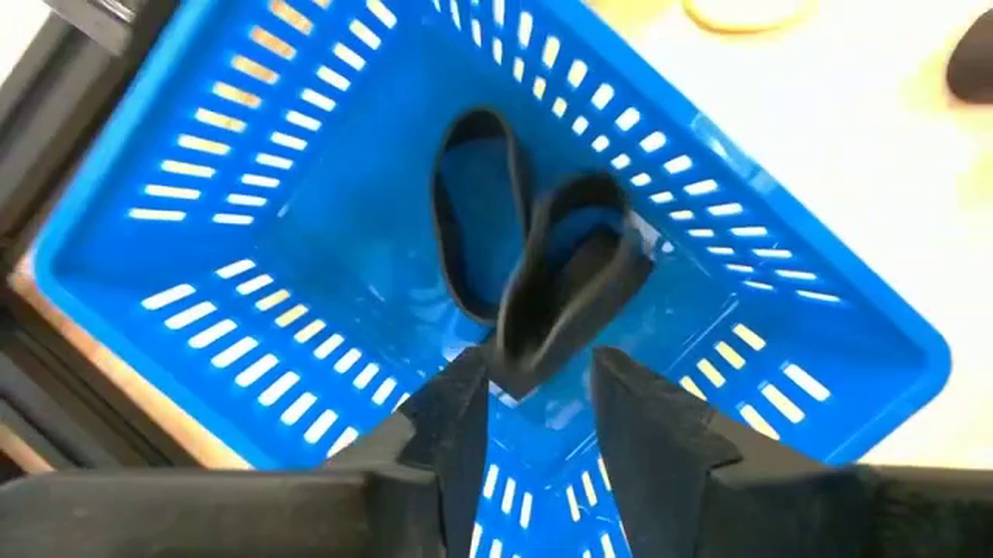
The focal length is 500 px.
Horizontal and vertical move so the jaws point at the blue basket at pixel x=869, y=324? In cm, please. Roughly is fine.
Move 6 cm to the right and 2 cm up.

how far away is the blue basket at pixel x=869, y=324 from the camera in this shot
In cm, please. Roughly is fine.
It's 10 cm away.

